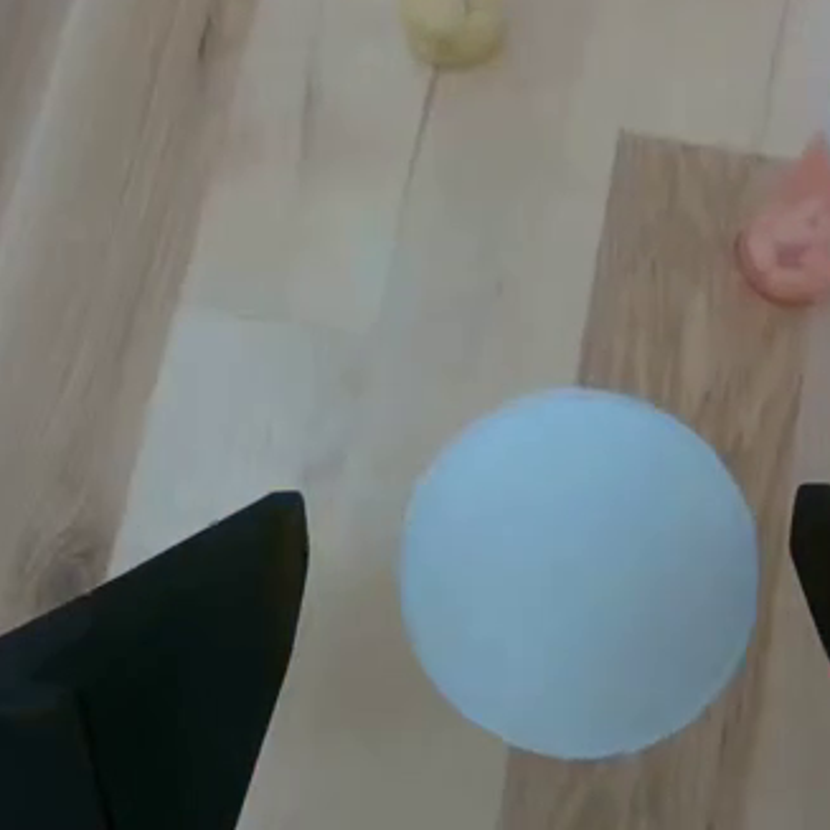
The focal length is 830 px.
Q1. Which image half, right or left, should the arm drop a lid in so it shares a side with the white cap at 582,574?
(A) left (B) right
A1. (B) right

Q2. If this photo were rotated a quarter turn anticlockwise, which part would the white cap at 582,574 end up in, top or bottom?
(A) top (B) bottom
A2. (A) top

